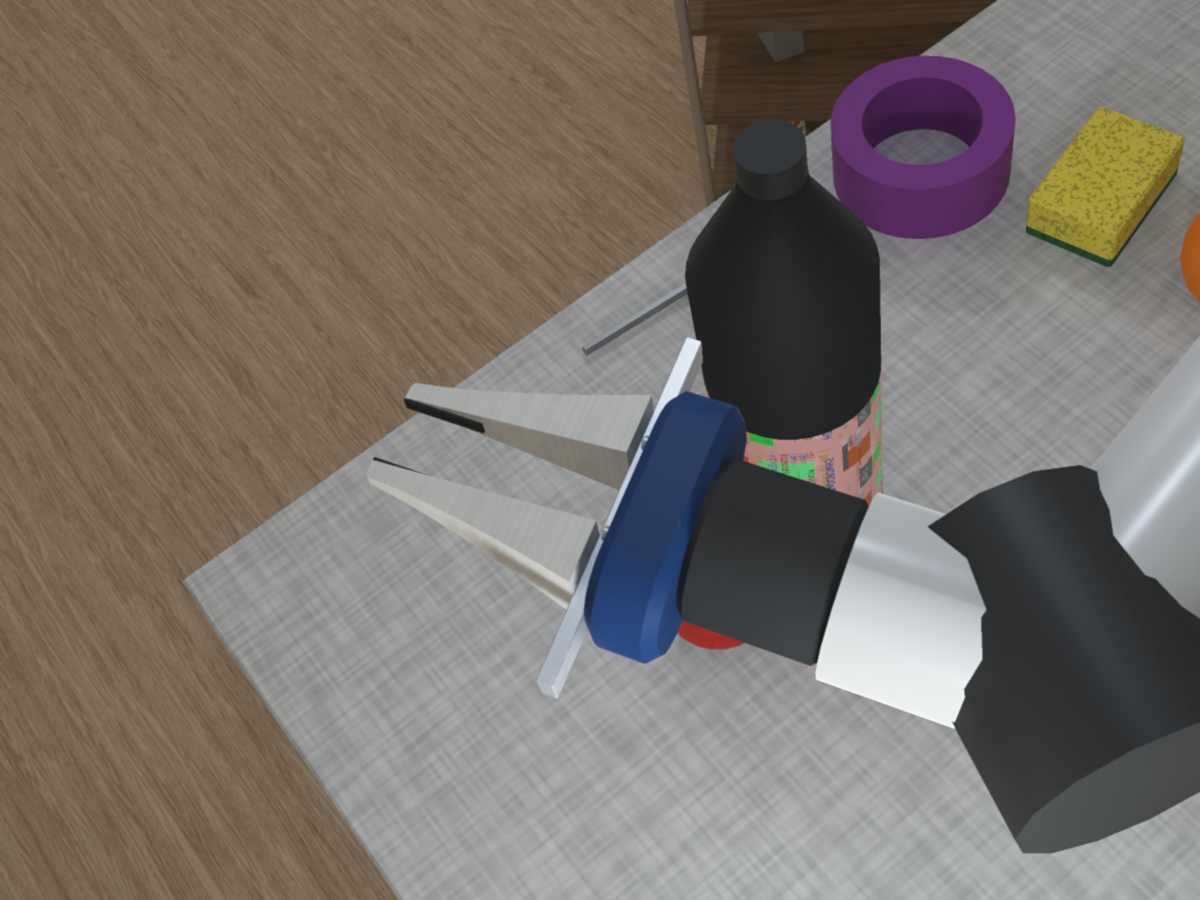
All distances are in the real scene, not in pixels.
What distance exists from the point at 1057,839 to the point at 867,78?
64.3cm

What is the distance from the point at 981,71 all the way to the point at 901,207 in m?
0.111

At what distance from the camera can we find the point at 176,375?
2.197m

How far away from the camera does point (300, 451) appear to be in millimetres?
2086

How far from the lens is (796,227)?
0.623 metres

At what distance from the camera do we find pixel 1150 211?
940 millimetres

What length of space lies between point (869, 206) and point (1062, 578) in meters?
0.562

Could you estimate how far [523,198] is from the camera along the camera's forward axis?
226.9cm

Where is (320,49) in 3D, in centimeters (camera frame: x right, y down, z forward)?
(-47.6, -68.2, 252.8)

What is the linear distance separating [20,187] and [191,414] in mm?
622

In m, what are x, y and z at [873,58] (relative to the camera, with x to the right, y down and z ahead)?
(0.380, -0.544, 2.064)

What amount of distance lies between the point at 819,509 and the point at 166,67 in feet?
7.757

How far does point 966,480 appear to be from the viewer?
862 mm

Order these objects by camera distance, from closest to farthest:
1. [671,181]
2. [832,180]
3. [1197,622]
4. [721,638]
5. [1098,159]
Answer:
[1197,622] → [721,638] → [1098,159] → [832,180] → [671,181]

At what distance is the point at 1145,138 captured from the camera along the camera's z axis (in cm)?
93.0

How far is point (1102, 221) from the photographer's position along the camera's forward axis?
90.1cm

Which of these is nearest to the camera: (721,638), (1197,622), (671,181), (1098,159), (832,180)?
(1197,622)

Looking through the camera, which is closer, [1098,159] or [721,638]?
[721,638]

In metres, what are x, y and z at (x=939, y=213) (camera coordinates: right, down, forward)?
(0.215, -0.150, 0.939)

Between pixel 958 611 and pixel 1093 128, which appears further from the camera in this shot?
pixel 1093 128

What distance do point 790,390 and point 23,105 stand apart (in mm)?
2264

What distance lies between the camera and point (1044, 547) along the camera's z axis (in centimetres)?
43.4

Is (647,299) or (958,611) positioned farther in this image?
(647,299)
